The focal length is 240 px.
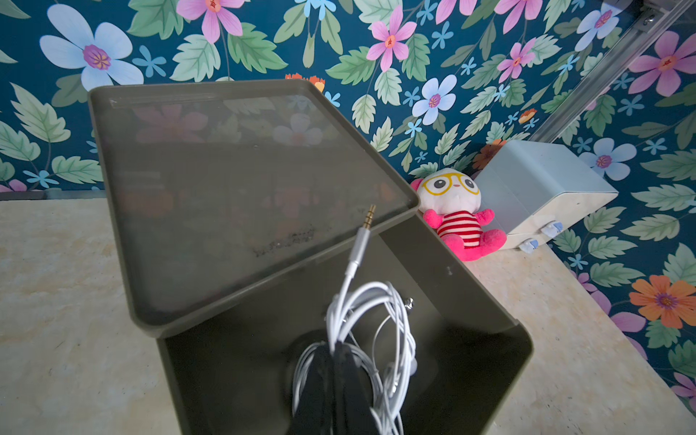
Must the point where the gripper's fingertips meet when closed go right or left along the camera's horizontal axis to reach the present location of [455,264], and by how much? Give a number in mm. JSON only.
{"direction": "right", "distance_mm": 95}

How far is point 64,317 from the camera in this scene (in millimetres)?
274

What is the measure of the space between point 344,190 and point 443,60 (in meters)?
0.36

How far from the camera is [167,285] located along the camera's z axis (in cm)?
12.2

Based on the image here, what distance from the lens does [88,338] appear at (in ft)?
0.88

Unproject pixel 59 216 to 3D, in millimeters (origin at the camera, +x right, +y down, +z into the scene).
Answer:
(-388, -3, 339)

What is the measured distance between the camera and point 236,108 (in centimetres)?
22.9

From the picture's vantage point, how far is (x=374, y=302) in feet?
0.35

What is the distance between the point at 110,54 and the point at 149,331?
0.34 metres

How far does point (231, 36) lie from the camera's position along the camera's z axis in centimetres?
30.7

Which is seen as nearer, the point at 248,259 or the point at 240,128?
the point at 248,259

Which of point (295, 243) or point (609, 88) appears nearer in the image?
point (295, 243)

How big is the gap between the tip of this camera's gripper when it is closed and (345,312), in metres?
0.02

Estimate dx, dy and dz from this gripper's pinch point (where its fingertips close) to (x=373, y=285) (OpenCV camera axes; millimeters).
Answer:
(17, -22, 15)

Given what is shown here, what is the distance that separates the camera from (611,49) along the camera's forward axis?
47.6 cm

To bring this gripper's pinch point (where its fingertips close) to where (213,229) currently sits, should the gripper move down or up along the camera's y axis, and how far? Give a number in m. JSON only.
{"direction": "up", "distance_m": 0.045}

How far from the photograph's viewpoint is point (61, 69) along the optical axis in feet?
0.93

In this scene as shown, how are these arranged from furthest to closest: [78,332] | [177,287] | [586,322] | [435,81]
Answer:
[586,322] → [435,81] → [78,332] → [177,287]

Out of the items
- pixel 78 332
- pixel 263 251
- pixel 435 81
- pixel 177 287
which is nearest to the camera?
pixel 177 287

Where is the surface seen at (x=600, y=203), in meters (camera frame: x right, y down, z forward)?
(0.493, -0.027, 0.452)

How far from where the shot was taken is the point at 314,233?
6.43 inches

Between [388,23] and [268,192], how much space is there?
0.32 meters

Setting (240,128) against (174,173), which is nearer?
(174,173)

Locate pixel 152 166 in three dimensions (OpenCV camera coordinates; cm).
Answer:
(-12.5, -3.3, 16.5)

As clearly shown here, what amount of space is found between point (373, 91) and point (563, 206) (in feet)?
1.25

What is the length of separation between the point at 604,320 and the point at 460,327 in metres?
0.52

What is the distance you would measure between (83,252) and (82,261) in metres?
0.01
